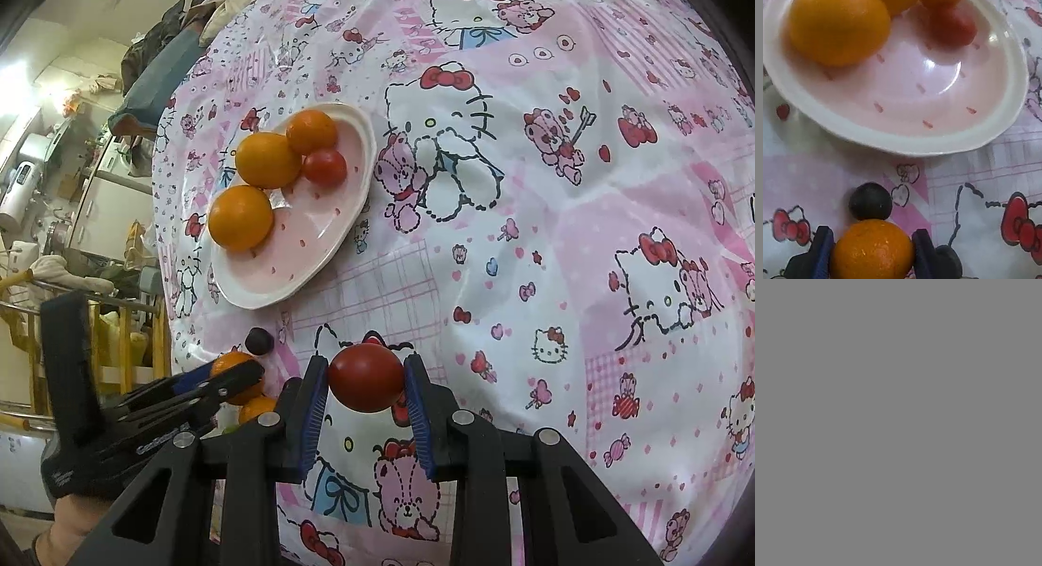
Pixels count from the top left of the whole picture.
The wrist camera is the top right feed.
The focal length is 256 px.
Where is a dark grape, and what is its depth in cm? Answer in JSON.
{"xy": [870, 201], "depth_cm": 13.8}
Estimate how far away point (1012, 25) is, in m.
0.183
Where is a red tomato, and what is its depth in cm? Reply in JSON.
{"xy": [953, 25], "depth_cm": 16.4}
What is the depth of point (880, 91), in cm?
16.4
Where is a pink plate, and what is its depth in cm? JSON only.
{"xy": [990, 121], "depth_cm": 15.0}
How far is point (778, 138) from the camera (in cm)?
14.3
